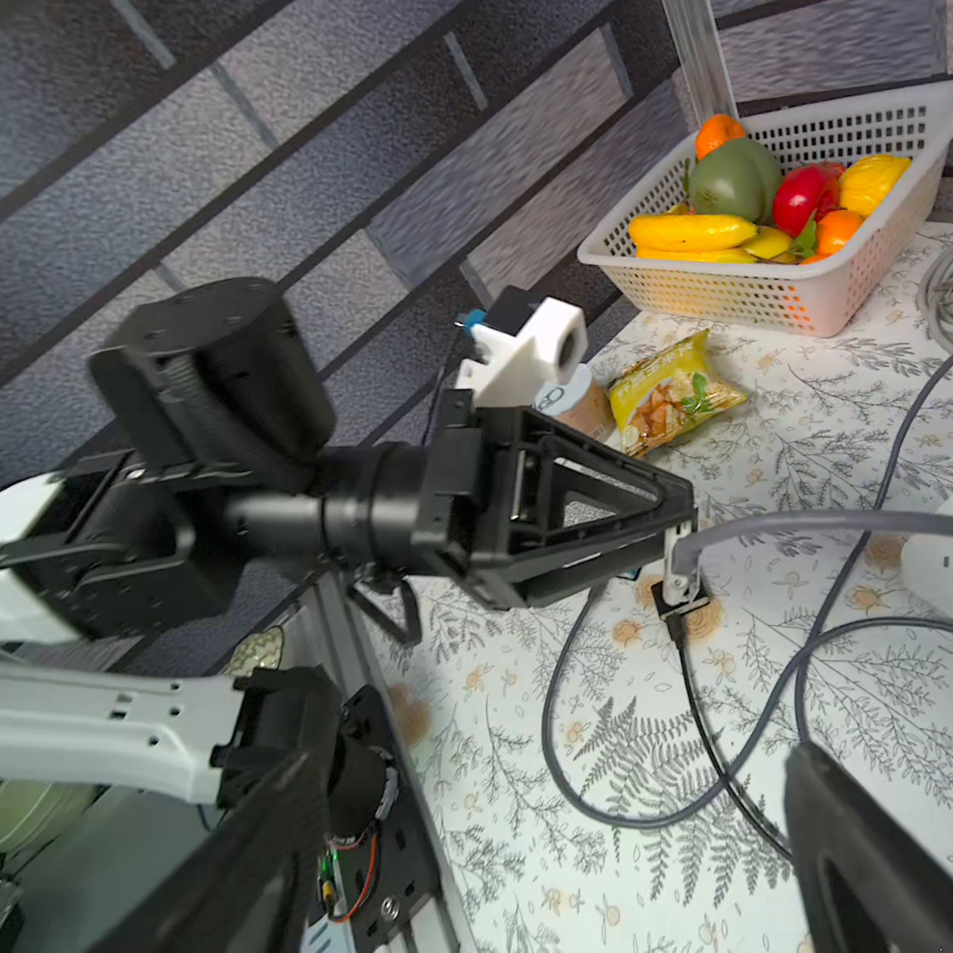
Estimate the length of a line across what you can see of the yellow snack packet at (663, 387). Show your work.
Real size ≈ 9.1 cm
Edges: (647, 358), (688, 433)
Apparent size = sqrt((688 - 647)^2 + (433 - 358)^2) = 85 px
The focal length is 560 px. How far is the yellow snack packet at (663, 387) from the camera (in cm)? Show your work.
Depth = focal length * real size / apparent size = 560 * 9.1 / 85 = 60.0 cm
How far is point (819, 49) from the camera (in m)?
0.606
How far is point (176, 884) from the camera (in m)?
0.065
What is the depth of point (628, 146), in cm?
71.9
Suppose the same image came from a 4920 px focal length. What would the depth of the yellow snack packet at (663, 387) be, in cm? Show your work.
Depth = focal length * real size / apparent size = 4920 * 9.1 / 85 = 526.7 cm
